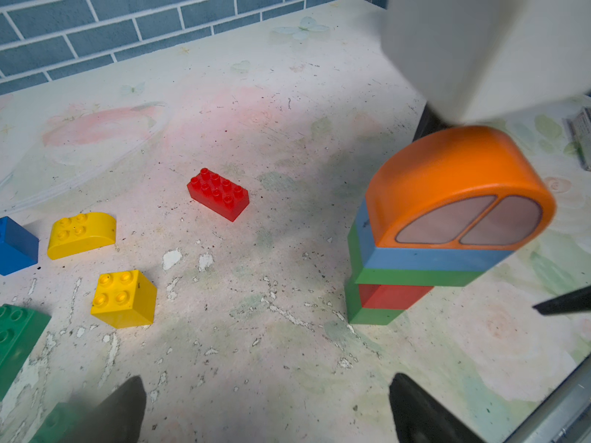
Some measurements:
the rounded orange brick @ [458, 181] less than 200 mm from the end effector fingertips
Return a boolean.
true
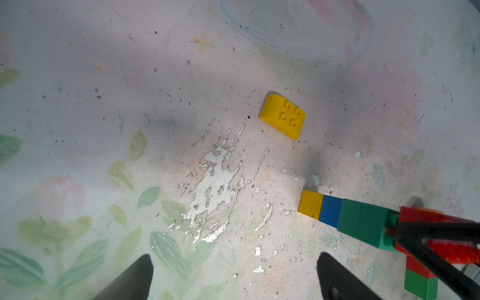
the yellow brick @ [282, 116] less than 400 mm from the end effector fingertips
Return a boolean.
true
